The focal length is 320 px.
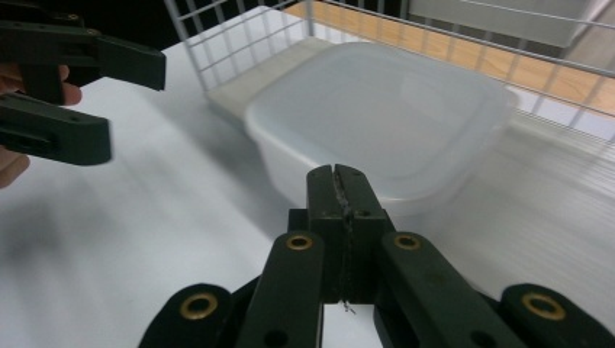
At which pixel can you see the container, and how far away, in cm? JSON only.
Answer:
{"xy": [392, 115], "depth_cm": 17.6}

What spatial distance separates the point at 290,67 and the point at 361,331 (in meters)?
0.265

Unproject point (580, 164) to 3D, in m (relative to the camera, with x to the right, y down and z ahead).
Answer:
(0.182, -0.006, 0.208)

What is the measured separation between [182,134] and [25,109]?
0.180 meters

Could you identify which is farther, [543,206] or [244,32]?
[244,32]

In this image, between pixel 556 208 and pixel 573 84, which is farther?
pixel 573 84

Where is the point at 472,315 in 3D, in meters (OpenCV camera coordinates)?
(0.027, 0.023, 0.051)

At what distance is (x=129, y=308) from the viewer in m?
0.198

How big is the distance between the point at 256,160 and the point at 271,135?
0.341ft

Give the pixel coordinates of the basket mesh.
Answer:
[240,28]

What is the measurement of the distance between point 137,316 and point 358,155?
0.548ft

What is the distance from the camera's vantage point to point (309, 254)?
0.221 feet

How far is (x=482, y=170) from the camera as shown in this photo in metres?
0.214

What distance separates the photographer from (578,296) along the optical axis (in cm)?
15.5

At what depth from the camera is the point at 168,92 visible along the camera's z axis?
36.3 centimetres

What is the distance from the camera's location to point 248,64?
37.4cm

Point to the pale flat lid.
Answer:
(258, 80)

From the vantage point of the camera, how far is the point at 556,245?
17.3cm

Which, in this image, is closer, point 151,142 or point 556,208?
point 556,208

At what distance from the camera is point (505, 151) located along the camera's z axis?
0.223 m
